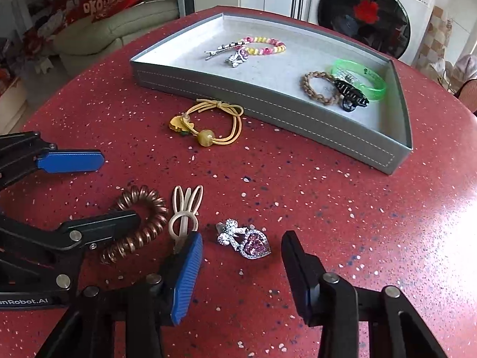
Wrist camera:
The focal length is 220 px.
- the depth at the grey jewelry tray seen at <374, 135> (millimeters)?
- The range from the camera to the grey jewelry tray seen at <374, 135> is 137 millimeters.
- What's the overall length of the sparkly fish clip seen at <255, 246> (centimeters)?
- The true length of the sparkly fish clip seen at <255, 246>, not its pixel size, is 3.6 centimeters.
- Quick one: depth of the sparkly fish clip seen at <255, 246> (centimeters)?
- Along the camera's viewing axis, the sparkly fish clip seen at <255, 246> is 12.4 centimeters out.
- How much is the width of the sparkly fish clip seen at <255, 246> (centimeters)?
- The breadth of the sparkly fish clip seen at <255, 246> is about 1.5 centimeters.
